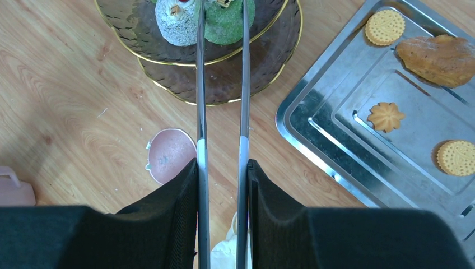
Q1. Compute the norm of the vector from the orange star-shaped biscuit at [385, 117] to the rectangular steel tray at [380, 163].
A1. around 6.4 centimetres

Q2. Before the grasp: does the orange star-shaped biscuit at [385, 117] fit within a 9 centimetres grip aperture? (yes/no)
A2. yes

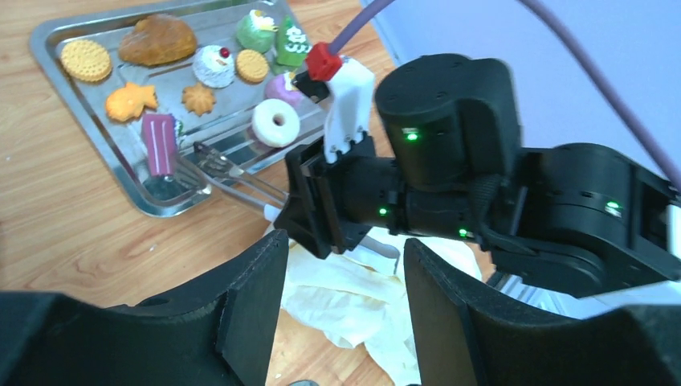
Q3. Compute the norm of the vector from the orange fish-shaped cake at [131, 98] to the steel tray at [221, 128].
A3. around 10.9 centimetres

Q4. Before the grasp: does the orange fish-shaped cake fit within a 3.3 centimetres grip aperture? (yes/no)
A4. no

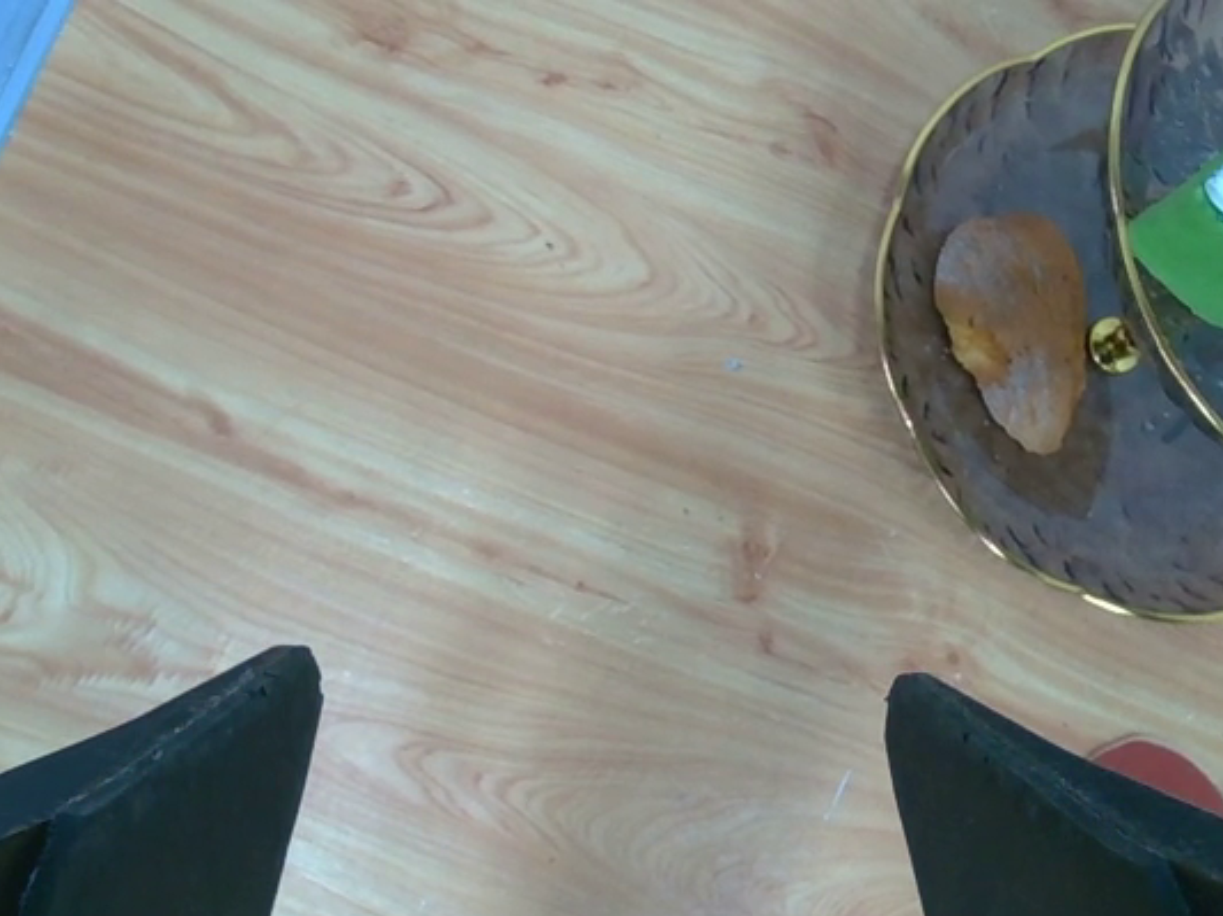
Q5. Compute the norm of the vector from the brown pastry at [1010, 297] to the bottom tier at [1136, 515].
A5. around 10.9 centimetres

